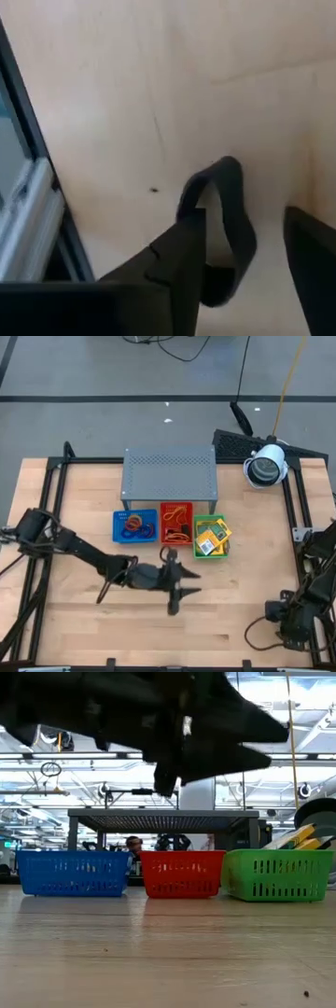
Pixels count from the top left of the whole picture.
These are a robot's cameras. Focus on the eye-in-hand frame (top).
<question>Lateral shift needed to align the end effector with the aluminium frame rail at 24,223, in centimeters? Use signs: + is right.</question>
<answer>-10.2</answer>
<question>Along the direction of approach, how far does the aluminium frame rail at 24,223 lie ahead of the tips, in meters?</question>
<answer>0.031</answer>
